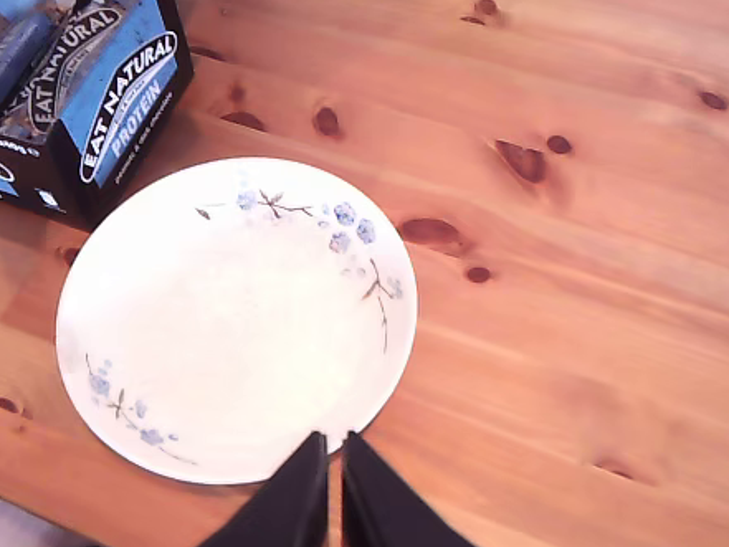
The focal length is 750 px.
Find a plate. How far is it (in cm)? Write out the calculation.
Pixel: (238, 306)
Edge pixels: (67, 387), (406, 250)
Apparent size = √((406 − 67)² + (387 − 250)²) = 366 px
Physical size ≈ 19.4 cm
Depth = focal length × physical size / apparent size = 750 × 19.4 / 366 = 39.8 cm
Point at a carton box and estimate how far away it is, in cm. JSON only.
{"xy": [70, 177], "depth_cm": 42.5}
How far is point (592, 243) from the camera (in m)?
0.45
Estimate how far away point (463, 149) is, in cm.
48.6
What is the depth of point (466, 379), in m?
0.41
